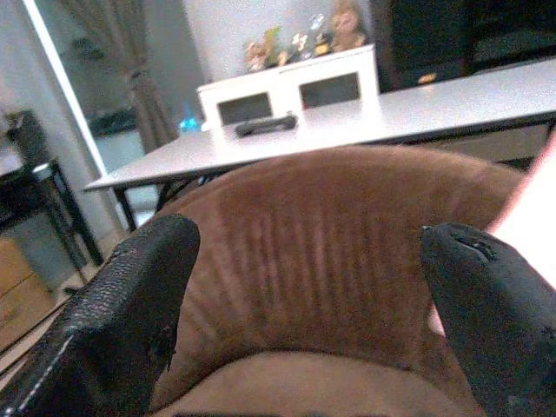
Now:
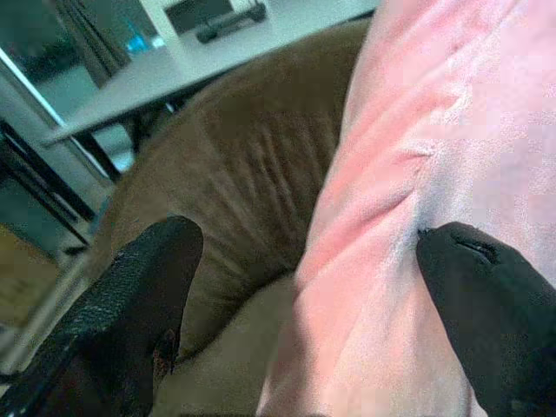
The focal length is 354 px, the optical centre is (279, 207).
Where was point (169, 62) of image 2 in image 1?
[209, 145]
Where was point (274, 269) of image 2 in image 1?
[249, 345]
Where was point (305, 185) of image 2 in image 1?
[291, 272]
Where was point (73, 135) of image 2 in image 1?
[110, 187]
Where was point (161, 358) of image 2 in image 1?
on the gripper
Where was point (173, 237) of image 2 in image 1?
on the gripper
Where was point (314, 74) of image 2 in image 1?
[317, 179]
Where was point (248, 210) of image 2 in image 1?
[236, 282]
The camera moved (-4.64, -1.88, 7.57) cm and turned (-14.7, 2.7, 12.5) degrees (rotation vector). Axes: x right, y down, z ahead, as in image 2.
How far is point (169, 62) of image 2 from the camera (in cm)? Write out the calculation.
Match in image 1: (209, 145)
Lens distortion: small
Corrected for the turn = (209, 145) rotated by (14.7, -2.7, -12.5) degrees = (162, 65)
Parallax in x = 162 - 169 = -7 px, too small to triangulate
Depth by eye ≈ 94.7 cm
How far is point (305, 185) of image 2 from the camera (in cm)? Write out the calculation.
Match in image 1: (291, 272)
Lens distortion: small
Corrected for the turn = (291, 272) rotated by (14.7, -2.7, -12.5) degrees = (278, 179)
Parallax in x = 278 - 305 = -27 px
Pixels from centre = 278 - 279 = -1 px
Depth = (focal length * move right - pixels from centre * move ahead) / parallax = (354 * (-4.64) - (-1) * 7.57) / (-27) = (-1642.56 - (-7.57)) / (-27) = -1634.99 / (-27) = 60.6 cm
